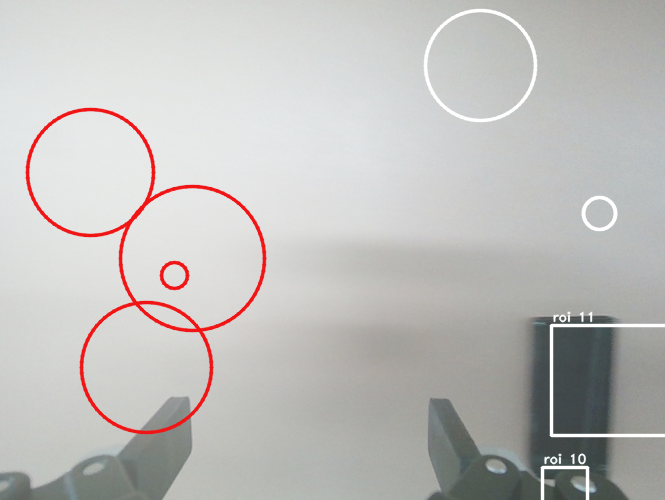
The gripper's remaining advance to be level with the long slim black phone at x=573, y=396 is 20.3 cm.
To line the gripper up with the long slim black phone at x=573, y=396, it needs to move 23.2 cm right.
